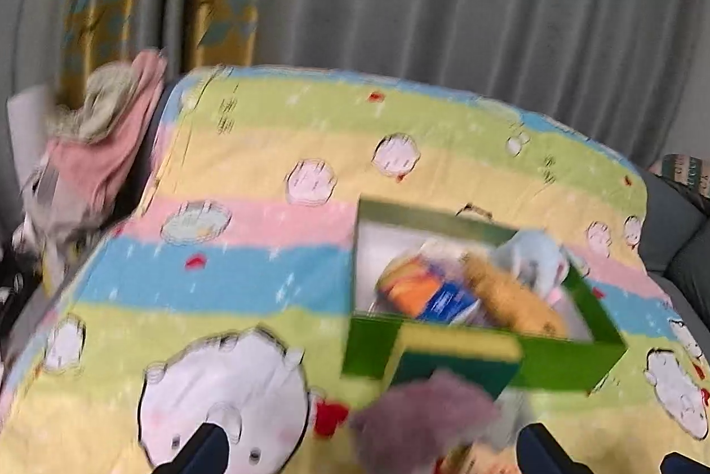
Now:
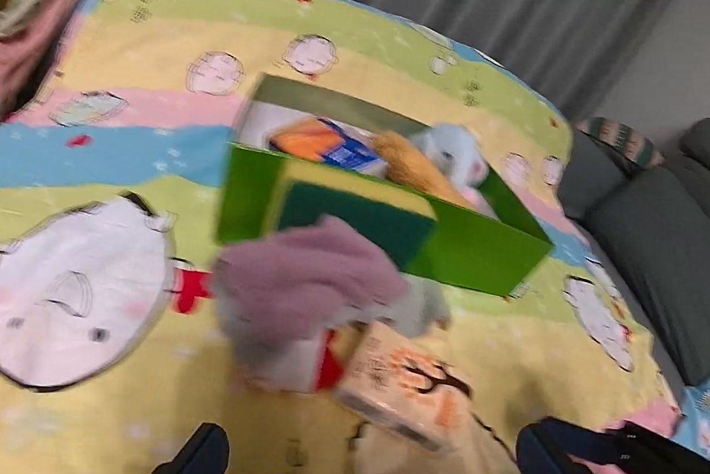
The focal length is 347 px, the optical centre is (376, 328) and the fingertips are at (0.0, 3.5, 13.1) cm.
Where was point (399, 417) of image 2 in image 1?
out of view
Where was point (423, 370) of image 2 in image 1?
out of view
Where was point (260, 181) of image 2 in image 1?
[379, 341]
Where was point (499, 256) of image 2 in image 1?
[581, 363]
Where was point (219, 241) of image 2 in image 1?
[344, 375]
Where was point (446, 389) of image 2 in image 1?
out of view
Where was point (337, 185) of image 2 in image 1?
[441, 349]
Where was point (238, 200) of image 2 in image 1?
[360, 349]
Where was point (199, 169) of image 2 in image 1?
[317, 297]
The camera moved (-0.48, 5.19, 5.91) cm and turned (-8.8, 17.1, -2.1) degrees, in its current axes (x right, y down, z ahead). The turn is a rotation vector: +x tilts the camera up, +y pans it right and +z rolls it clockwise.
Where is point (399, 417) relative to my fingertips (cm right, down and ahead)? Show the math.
In image 1: out of view, so can't triangulate
Depth by eye ≈ 17.2 cm
Right of the camera = (x - centre x) * depth / focal length = (399 - 376) * 17.2 / 347 = 1.1 cm
Down from the camera = (y - centre y) * depth / focal length = (417 - 328) * 17.2 / 347 = 4.4 cm
From the fingertips = (right, down, depth) - fingertips = (1.1, 4.4, 17.2) - (0.0, 3.5, 13.1) = (1.1, 0.9, 4.1) cm
Between the fingers? no
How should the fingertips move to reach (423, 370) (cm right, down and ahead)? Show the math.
In image 1: out of view, so can't triangulate
Depth by eye ≈ 19.3 cm
Right of the camera = (x - centre x) * depth / focal length = (423 - 376) * 19.3 / 347 = 2.6 cm
Down from the camera = (y - centre y) * depth / focal length = (370 - 328) * 19.3 / 347 = 2.3 cm
From the fingertips = (right, down, depth) - fingertips = (2.6, 2.3, 19.3) - (0.0, 3.5, 13.1) = (2.6, -1.2, 6.2) cm
Between the fingers? no
